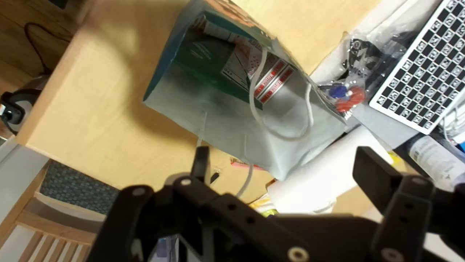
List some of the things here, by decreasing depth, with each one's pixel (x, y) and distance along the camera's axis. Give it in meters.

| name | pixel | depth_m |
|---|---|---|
| wooden chair | [57, 234] | 1.075 |
| black electronic device | [15, 106] | 1.071 |
| white paper roll | [311, 188] | 0.635 |
| clear plastic bag | [369, 59] | 0.510 |

